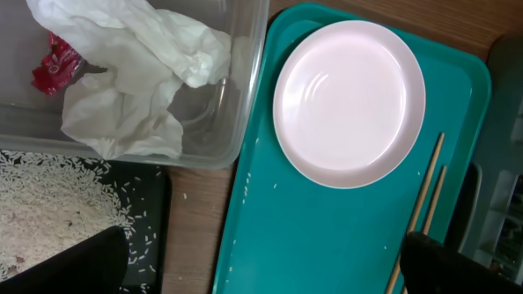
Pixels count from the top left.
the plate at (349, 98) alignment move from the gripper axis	98 millimetres to the right, then 28 millimetres down.
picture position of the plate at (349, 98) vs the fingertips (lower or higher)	Higher.
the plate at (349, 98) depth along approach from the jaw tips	250 millimetres.
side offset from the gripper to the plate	98 millimetres to the right.
